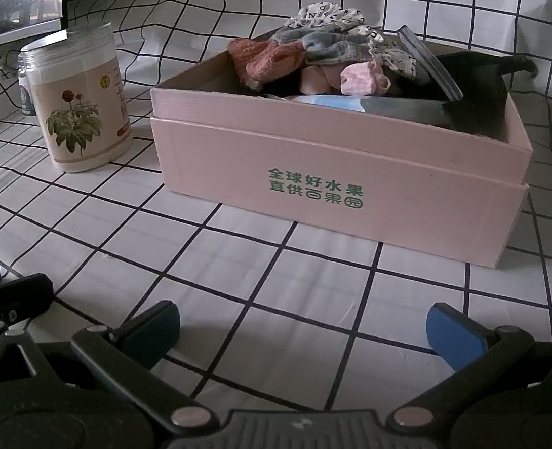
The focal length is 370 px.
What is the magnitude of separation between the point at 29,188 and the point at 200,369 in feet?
0.699

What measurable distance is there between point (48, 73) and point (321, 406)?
25.1 cm

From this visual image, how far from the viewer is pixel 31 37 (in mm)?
350

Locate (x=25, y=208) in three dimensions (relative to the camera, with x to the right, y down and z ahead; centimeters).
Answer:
(-17.7, -1.0, 22.2)

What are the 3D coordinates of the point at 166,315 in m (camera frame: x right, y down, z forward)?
(-0.037, 0.030, 0.119)

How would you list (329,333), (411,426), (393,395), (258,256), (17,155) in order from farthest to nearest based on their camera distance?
(17,155)
(258,256)
(329,333)
(393,395)
(411,426)

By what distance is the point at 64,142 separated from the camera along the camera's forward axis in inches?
9.28

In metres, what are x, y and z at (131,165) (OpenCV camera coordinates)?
(-0.102, -0.041, 0.251)

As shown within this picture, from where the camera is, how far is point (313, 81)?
0.193m

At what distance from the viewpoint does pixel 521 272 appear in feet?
0.497

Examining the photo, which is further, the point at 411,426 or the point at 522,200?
the point at 522,200

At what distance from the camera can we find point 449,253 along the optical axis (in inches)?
6.33

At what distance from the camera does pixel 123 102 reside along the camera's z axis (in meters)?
0.253

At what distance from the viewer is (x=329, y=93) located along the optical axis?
0.639ft

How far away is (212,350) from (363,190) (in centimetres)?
9.1

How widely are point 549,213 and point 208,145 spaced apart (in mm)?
202

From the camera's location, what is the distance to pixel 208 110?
6.72 inches

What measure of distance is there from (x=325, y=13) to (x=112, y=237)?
202mm

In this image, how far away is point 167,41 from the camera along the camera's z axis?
370 mm

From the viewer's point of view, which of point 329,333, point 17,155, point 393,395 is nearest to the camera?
point 393,395

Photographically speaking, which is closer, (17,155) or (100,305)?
(100,305)

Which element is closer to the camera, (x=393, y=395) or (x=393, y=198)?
(x=393, y=395)

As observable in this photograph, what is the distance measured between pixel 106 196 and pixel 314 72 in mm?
147
